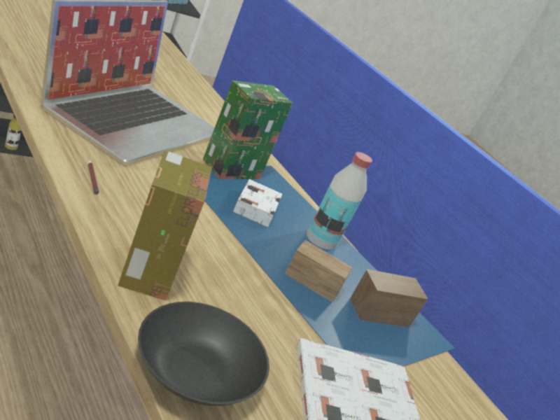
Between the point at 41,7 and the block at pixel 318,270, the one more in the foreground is the block at pixel 318,270.
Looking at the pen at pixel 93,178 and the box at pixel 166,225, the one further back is the pen.
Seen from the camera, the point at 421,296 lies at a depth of 98.2cm.
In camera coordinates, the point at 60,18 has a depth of 108.2cm.
